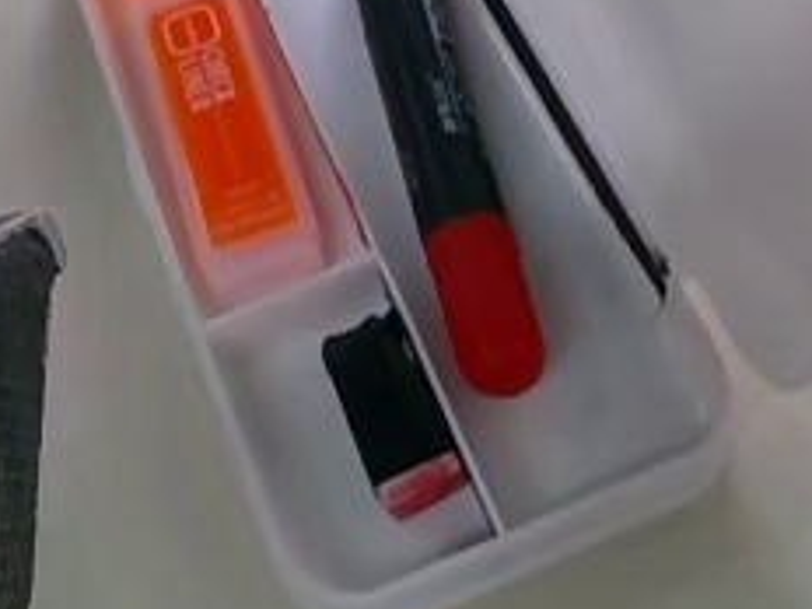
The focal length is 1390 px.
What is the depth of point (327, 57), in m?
0.307
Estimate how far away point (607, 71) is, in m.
0.268
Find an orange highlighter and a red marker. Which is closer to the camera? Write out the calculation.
Orange highlighter: pixel (187, 1), depth ≈ 30.1 cm
Red marker: pixel (467, 236), depth ≈ 26.5 cm
Comparison: 26.5 < 30.1
Closer to the camera: red marker
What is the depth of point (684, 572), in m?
0.241
